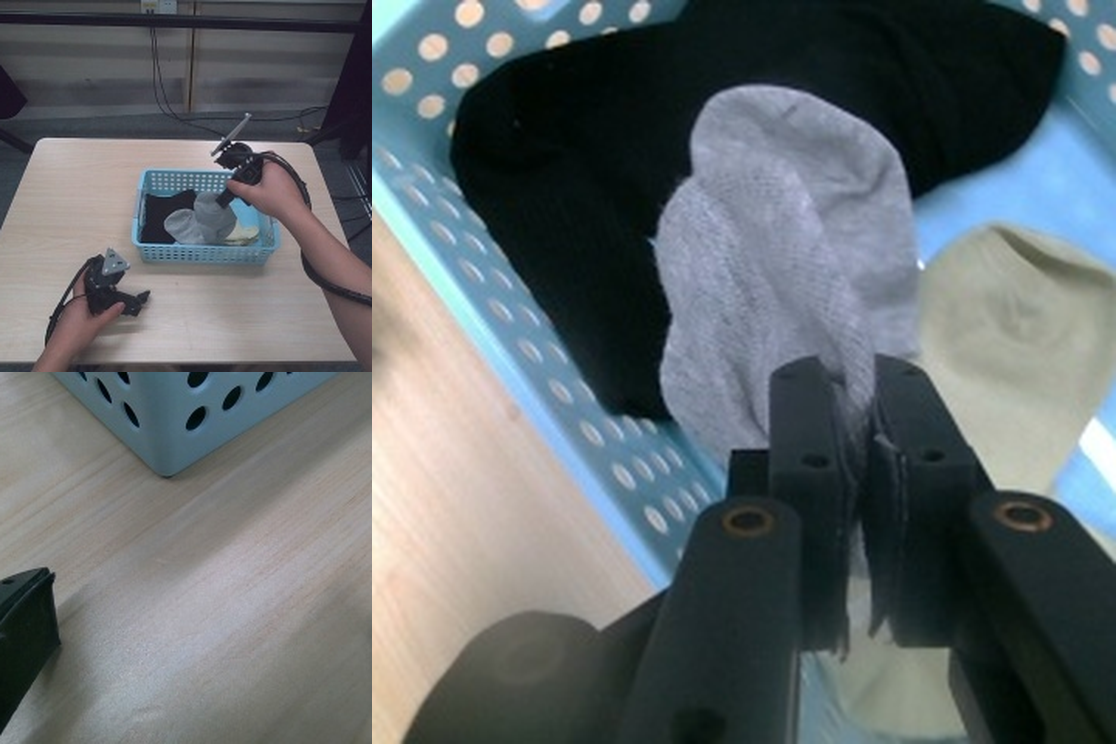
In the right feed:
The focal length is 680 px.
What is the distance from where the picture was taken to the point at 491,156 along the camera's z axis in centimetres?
23.6

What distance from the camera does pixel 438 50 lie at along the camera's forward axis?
0.210 metres

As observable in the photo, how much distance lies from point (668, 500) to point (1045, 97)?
188 millimetres

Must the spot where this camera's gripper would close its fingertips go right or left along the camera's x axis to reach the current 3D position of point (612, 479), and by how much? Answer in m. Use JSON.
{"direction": "left", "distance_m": 0.050}

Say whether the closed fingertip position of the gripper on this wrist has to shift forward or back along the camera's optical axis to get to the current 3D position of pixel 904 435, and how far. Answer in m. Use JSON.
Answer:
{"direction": "back", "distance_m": 0.027}

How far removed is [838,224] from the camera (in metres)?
0.231

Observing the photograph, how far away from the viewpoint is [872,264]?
224 mm

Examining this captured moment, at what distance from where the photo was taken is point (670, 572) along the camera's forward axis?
173 mm

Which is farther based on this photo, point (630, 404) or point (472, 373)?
point (472, 373)

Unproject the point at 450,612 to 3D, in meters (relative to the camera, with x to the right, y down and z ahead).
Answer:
(-0.115, 0.094, 0.271)

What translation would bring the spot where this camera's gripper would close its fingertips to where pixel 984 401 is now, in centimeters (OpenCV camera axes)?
(6.8, 0.4, 11.8)

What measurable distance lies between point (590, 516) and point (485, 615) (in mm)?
58

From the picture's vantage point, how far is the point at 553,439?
0.179 meters

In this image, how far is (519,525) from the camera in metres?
0.268

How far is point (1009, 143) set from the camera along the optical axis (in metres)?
0.234

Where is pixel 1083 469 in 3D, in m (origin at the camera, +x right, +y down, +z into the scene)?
(0.120, 0.035, 0.231)

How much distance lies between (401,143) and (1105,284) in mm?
233

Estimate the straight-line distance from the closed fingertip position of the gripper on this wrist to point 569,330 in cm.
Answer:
13.3

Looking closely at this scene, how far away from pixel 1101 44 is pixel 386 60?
0.219m

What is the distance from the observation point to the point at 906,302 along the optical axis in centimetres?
22.8

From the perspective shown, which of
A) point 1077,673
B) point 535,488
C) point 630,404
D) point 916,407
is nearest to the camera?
point 1077,673

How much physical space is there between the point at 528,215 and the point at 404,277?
7.7 cm

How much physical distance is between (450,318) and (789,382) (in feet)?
0.699

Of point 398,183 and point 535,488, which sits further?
point 535,488

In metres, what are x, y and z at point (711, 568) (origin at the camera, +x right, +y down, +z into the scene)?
(-0.003, 0.019, 0.064)

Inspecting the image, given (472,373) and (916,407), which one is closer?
(916,407)

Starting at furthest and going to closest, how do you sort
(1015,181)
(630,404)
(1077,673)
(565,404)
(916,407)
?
(1015,181) → (630,404) → (565,404) → (916,407) → (1077,673)
